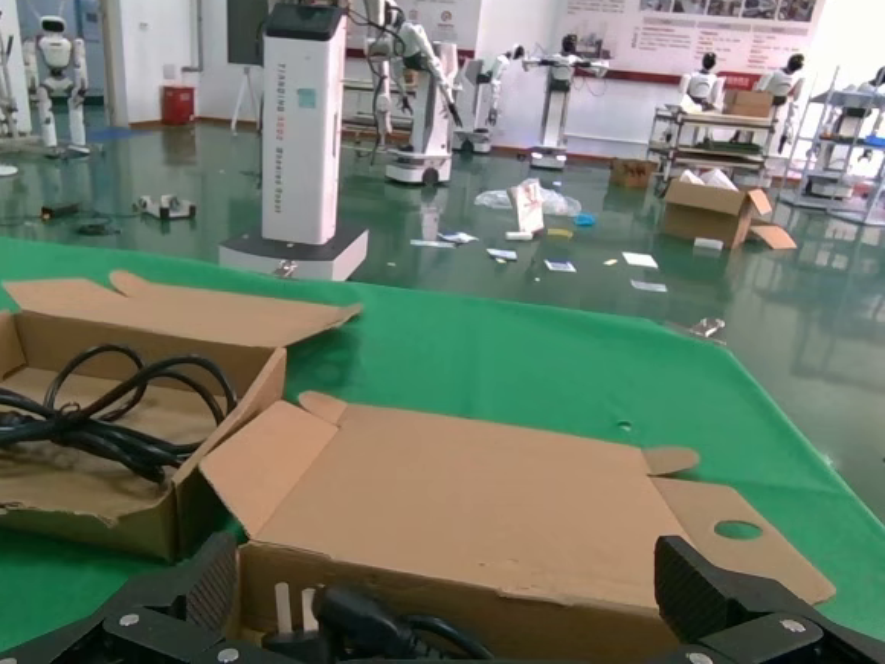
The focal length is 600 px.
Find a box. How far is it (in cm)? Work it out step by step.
Pixel: (513, 533)
Edges: (226, 505), (814, 570)
Size in pixels = sqrt((814 - 226)^2 + (570 - 505)^2) = 592 px
Physical size ≈ 30.6 cm
Depth = focal length * physical size / size in pixels = 600 * 30.6 / 592 = 31.0 cm
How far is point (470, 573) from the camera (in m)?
0.28
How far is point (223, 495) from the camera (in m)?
0.30
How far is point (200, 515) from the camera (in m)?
0.35
